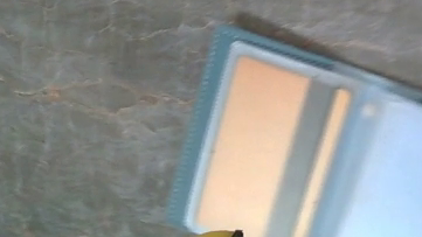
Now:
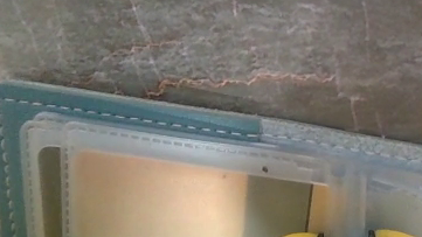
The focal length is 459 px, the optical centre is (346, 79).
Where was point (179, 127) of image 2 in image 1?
[311, 60]
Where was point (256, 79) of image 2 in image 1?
[350, 45]
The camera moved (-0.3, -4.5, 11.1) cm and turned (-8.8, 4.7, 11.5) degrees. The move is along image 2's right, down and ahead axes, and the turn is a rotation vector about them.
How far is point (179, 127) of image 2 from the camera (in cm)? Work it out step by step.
In image 1: (311, 60)
Lens distortion: small
Without the rotation = (311, 60) rotated by (8.8, -4.7, -11.5) degrees = (262, 0)
Parallax in y = 0 - 127 = -127 px
Pixels from centre = 0 - 79 = -79 px
Depth = (focal length × move down - pixels from centre × move ahead) / parallax = (459 × (-4.5) - (-79) × 11.1) / (-127) = (-2065.5 - (-876.9)) / (-127) = -1188.6 / (-127) = 9.4 cm
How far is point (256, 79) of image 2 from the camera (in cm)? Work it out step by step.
In image 1: (350, 45)
Lens distortion: small
Without the rotation = (350, 45) rotated by (8.8, -4.7, -11.5) degrees = (298, -23)
Parallax in y = -23 - 79 = -102 px
Pixels from centre = -23 - 79 = -102 px
Depth = (focal length × move down - pixels from centre × move ahead) / parallax = (459 × (-4.5) - (-102) × 11.1) / (-102) = (-2065.5 - (-1132.2)) / (-102) = -933.3 / (-102) = 9.2 cm
